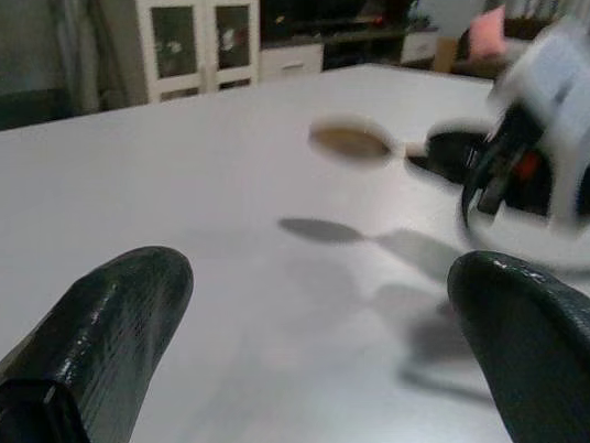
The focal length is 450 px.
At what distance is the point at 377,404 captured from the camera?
199mm

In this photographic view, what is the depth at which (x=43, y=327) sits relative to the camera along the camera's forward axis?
6.5cm

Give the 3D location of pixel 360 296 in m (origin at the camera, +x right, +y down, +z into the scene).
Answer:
(0.039, 0.045, 0.267)

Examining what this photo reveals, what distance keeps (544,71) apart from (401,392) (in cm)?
16.8

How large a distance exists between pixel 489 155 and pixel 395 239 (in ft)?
0.34

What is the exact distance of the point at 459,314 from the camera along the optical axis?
101 millimetres

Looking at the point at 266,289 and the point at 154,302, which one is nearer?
the point at 154,302

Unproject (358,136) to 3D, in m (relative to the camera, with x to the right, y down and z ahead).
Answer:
(0.045, -0.061, 0.324)

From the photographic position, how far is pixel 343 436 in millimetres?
184

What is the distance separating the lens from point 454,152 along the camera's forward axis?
0.29 metres

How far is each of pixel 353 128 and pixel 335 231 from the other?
76mm

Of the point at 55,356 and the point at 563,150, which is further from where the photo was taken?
the point at 563,150

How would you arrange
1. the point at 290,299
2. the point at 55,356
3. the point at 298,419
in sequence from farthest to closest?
the point at 290,299
the point at 298,419
the point at 55,356

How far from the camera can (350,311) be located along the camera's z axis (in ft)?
0.83

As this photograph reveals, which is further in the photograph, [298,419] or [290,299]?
[290,299]

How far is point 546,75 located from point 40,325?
0.780 feet

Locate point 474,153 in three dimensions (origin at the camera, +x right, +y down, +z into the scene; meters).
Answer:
(0.110, -0.041, 0.278)

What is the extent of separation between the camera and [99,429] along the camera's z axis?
0.209ft

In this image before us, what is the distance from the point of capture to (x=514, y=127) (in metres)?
0.23

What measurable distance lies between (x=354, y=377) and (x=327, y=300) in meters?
0.06

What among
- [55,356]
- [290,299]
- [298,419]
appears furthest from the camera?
[290,299]

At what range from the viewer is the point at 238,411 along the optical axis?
7.45 inches

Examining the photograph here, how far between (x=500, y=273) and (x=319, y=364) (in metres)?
0.15
